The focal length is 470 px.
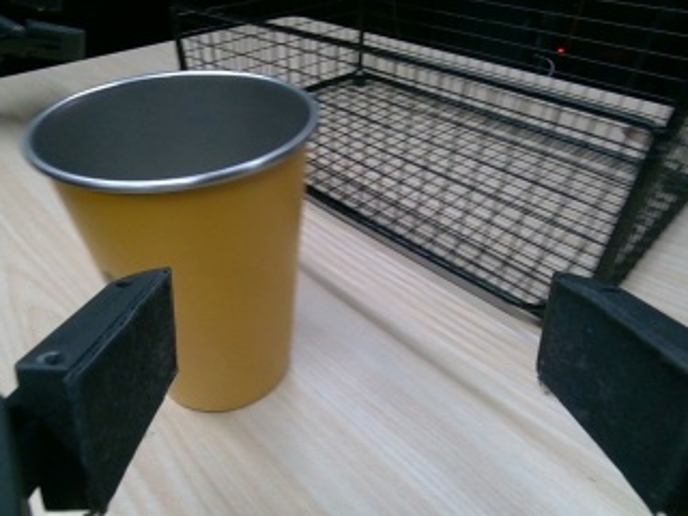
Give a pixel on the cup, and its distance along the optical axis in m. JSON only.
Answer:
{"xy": [179, 226], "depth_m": 0.118}

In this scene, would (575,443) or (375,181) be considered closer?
(575,443)

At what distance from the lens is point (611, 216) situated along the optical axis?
1.014 ft

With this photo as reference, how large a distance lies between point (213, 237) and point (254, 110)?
0.226ft

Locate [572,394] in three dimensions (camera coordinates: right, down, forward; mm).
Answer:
(42, 25, 88)

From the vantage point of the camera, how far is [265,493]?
0.16 metres

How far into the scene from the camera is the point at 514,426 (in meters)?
0.19

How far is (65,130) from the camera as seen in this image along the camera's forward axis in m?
0.15

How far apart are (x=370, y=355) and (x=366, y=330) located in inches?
0.60

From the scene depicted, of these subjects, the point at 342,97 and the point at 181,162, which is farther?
the point at 342,97

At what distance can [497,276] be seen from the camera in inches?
9.88

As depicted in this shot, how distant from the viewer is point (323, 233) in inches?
11.16

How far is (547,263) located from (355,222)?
11.1 centimetres

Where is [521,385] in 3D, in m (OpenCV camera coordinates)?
(0.075, 0.054, 0.204)

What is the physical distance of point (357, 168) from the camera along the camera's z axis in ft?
1.12

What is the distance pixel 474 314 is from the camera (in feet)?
0.77

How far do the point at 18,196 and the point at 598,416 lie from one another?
353mm

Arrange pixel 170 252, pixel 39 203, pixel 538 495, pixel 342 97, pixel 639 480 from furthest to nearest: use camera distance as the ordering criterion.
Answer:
pixel 342 97, pixel 39 203, pixel 538 495, pixel 170 252, pixel 639 480

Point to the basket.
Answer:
[523, 140]
